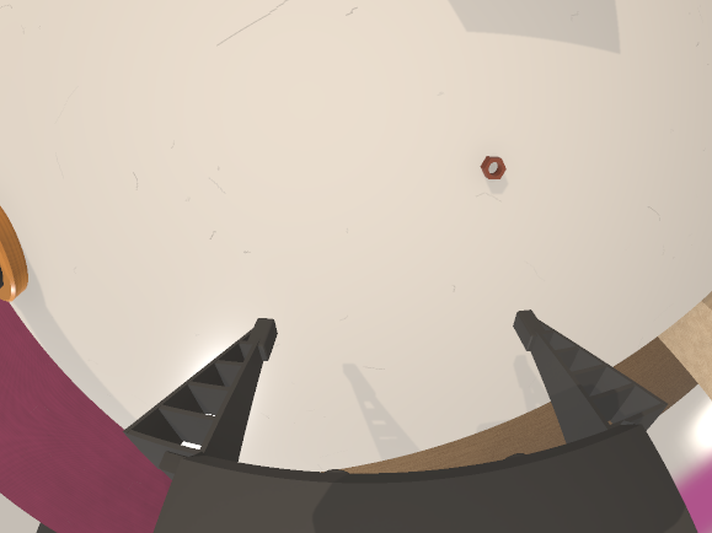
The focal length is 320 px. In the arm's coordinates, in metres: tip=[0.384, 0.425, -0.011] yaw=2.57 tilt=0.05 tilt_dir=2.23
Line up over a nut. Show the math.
Nut: at (487, 165)
Spot straight below the gripper: (388, 273)
Error right in the image ≈ 0.043 m
Error up in the image ≈ 0.055 m
Image right, in the arm's axes = (cos(yaw), sin(yaw)) = (cos(2.57), sin(2.57)) = (-0.841, 0.541)
Image up, in the arm's axes = (-sin(yaw), cos(yaw)) = (-0.541, -0.841)
Move = error right × image right + error up × image up = 0.043 × (-0.841, 0.541) + 0.055 × (-0.541, -0.841) = (-0.066, -0.023) m
Target = tip + move = (0.384, 0.425) + (-0.066, -0.023) = (0.318, 0.402) m
Distance to move = √((-0.066)² + (-0.023)²) = 0.070 m
Lined up to begin with (within 0.02 m)? 0.070 ≥ 0.02, so no
